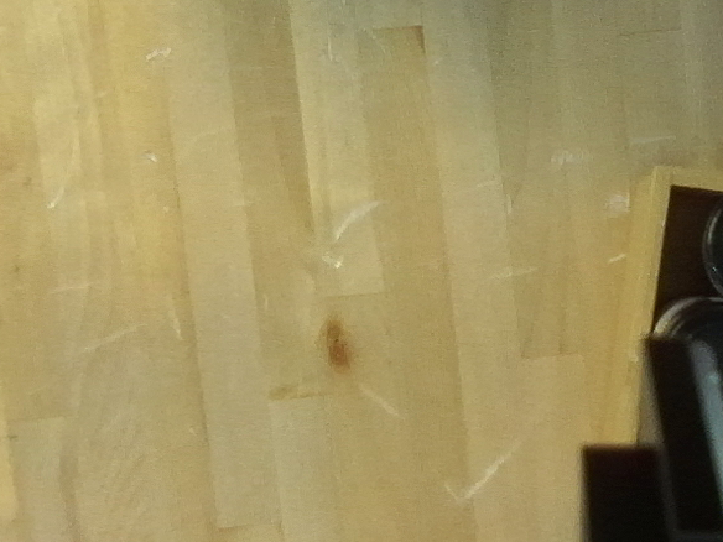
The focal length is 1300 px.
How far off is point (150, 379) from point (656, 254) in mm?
230

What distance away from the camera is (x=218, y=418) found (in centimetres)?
58.5

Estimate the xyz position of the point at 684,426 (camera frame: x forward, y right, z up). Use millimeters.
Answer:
(140, 36, -17)

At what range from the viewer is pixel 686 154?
565 millimetres

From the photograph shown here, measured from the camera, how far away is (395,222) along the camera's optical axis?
0.577 metres

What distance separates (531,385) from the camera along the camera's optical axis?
572 millimetres

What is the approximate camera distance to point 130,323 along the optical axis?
588mm

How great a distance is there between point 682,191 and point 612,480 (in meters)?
0.375

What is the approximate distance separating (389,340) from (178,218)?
105mm

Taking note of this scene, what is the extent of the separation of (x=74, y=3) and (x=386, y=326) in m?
0.191

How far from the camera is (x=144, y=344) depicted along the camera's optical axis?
587mm

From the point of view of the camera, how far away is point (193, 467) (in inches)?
23.06

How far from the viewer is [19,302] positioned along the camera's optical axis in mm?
592

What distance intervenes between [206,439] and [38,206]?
0.406 ft

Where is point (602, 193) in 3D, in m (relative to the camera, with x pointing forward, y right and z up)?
(0.569, 0.107, 0.034)

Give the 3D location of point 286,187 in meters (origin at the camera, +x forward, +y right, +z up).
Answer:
(0.582, -0.031, 0.036)

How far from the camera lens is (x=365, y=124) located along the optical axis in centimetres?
57.8
